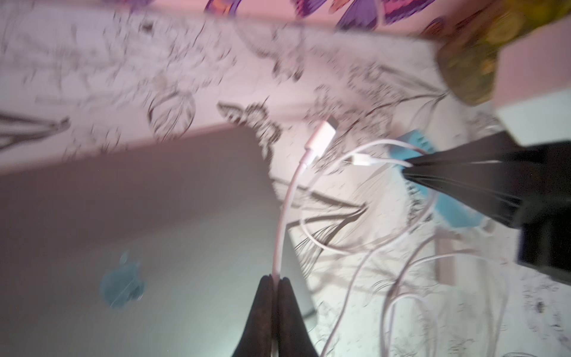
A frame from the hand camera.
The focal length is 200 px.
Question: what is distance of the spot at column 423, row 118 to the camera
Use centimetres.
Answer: Approximately 37.5 centimetres.

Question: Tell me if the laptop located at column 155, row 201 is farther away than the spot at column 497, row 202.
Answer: Yes.

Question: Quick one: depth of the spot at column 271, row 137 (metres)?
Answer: Approximately 0.257 metres.

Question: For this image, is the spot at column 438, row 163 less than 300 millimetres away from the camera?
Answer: Yes.

